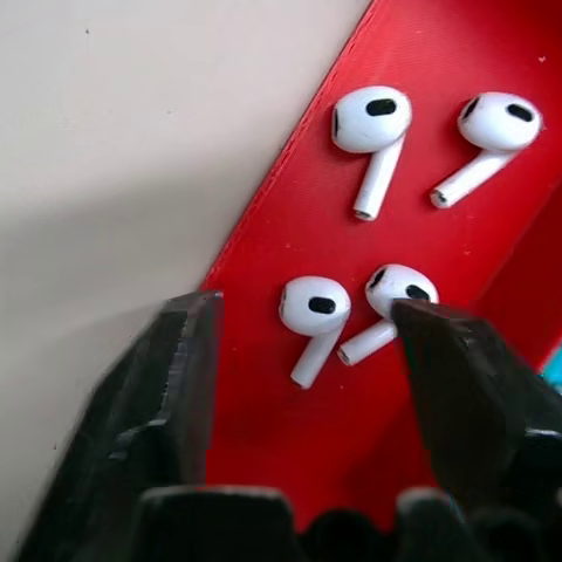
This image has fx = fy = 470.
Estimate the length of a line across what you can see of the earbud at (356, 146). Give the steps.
Physical span ≈ 1.7 cm
Edge pixels: (332, 138), (397, 160)
Span in pixels = √((397 − 332)² + (160 − 138)²) = 69 px
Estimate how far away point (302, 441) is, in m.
0.132
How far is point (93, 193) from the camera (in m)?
0.108
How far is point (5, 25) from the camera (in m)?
0.097
